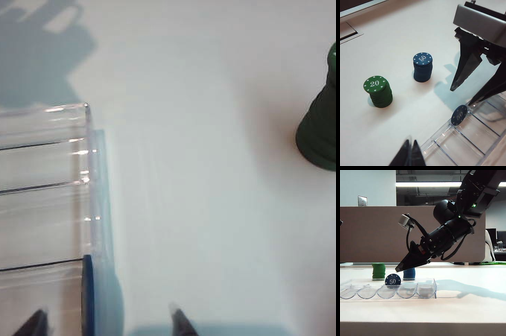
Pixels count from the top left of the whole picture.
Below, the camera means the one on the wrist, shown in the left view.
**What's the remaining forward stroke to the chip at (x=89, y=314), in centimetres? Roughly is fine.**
2

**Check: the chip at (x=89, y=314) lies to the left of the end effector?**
Yes

